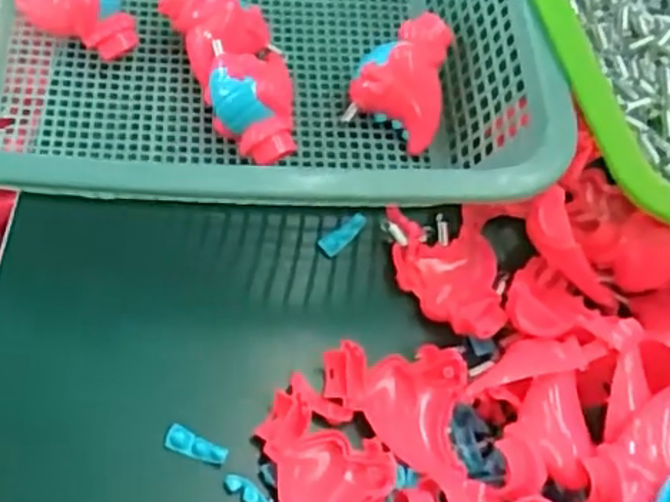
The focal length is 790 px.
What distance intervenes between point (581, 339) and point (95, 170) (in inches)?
9.65

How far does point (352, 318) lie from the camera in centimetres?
45.5

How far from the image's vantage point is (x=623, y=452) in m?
0.387

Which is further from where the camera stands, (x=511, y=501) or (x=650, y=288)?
(x=650, y=288)

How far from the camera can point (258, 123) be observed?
17.25 inches

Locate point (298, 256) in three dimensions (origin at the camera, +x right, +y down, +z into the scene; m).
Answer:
(-0.022, 0.002, 0.459)

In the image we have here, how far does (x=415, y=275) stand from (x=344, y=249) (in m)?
0.042

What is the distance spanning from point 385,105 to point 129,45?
0.158m

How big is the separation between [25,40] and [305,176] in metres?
0.226

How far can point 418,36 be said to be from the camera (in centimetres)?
47.1

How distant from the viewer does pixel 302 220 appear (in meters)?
0.463

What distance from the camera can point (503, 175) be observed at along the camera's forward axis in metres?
0.386

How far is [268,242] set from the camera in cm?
45.5

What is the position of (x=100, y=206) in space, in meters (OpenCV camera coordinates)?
(-0.131, -0.025, 0.430)

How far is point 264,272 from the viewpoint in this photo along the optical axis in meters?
0.453

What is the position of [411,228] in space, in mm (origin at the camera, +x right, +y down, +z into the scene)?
(41, -15, 457)

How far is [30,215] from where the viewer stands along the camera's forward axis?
0.420 m

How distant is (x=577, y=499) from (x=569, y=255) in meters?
0.114

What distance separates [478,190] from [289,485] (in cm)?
16.2
